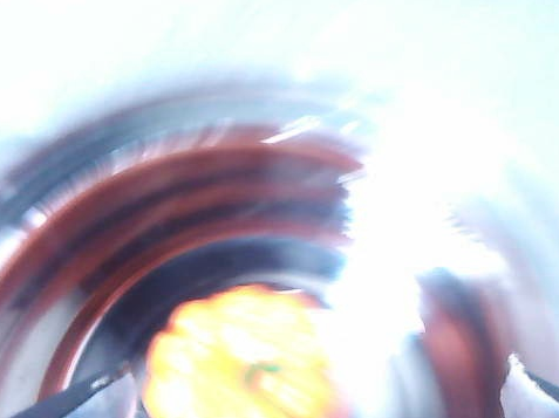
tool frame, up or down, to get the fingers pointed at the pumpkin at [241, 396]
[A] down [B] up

[A] down

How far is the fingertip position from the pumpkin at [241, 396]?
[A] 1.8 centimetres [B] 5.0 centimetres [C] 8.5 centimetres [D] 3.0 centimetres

[C] 8.5 centimetres

